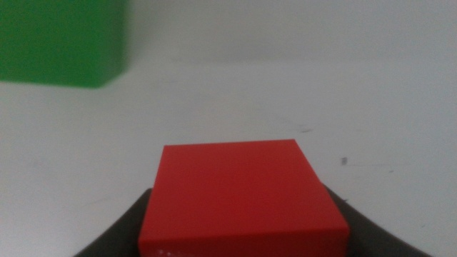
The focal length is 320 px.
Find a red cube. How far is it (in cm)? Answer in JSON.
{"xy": [241, 204], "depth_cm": 8.6}
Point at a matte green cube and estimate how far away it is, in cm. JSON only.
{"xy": [62, 35], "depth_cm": 14.6}
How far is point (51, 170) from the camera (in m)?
0.184
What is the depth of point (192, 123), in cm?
18.4
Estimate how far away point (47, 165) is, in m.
0.183
